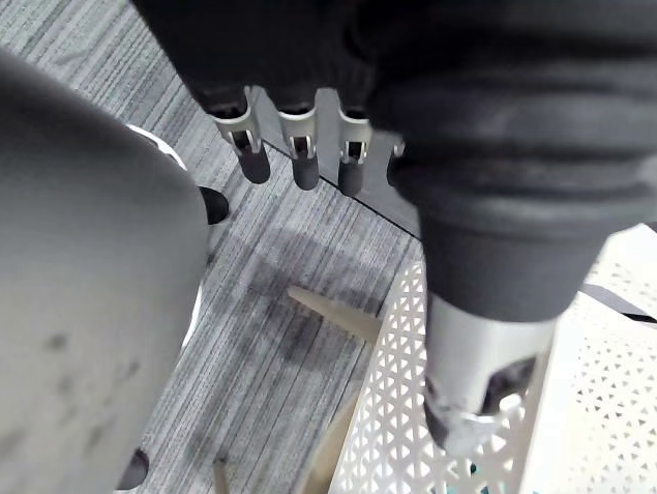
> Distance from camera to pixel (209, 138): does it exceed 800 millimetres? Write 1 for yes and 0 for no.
0
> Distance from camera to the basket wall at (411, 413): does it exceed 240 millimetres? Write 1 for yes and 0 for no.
0
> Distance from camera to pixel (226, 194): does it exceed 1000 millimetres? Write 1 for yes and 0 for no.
0
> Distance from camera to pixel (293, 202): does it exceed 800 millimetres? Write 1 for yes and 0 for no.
0
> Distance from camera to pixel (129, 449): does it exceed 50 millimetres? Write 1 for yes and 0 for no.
1
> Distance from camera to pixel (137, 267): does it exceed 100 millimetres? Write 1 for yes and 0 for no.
0
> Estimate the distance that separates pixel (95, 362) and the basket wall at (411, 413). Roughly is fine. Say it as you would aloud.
One hundred sixty-three millimetres
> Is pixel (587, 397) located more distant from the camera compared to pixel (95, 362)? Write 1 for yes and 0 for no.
1
